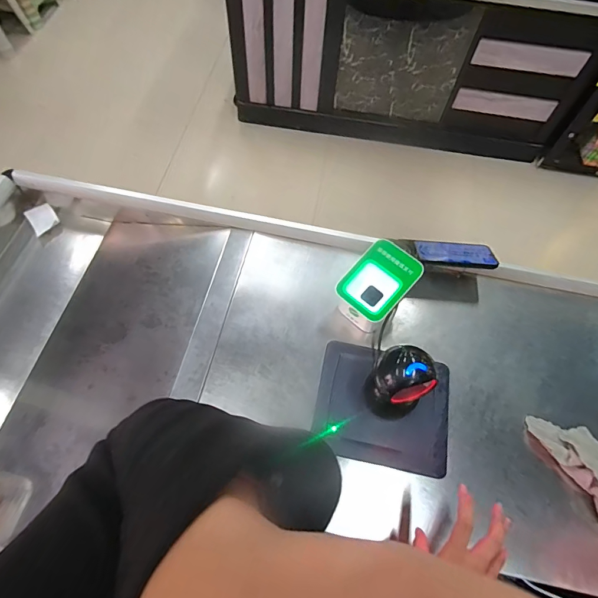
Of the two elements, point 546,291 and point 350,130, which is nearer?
point 546,291

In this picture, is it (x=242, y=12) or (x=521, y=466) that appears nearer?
(x=521, y=466)

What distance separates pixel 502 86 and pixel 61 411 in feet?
7.24

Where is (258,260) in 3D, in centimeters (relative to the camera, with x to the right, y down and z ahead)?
(-8.6, -8.1, 82.9)

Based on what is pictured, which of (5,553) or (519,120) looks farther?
(519,120)

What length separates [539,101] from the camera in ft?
6.31

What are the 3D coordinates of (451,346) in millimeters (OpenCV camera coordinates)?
(291, 91, 747)

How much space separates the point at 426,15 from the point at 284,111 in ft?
2.77

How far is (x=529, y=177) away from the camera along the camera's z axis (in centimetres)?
230.2

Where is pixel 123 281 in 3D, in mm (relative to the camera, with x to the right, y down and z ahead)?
(-379, -39, 844)

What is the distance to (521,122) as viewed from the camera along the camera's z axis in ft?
6.69

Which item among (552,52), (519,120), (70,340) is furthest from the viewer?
(519,120)

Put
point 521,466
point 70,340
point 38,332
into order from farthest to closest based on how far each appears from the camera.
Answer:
point 38,332, point 70,340, point 521,466

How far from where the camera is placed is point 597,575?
0.59 m

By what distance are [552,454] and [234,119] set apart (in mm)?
2279

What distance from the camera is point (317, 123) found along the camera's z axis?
2.26 metres

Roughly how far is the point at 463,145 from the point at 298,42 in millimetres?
1072

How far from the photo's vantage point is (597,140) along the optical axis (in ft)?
6.55

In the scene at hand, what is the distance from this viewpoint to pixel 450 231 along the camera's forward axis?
8.063 feet

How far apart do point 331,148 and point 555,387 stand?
1.88 m

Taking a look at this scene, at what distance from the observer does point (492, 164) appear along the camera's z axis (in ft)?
7.59

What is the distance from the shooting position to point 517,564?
0.61 metres

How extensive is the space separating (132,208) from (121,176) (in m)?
1.28
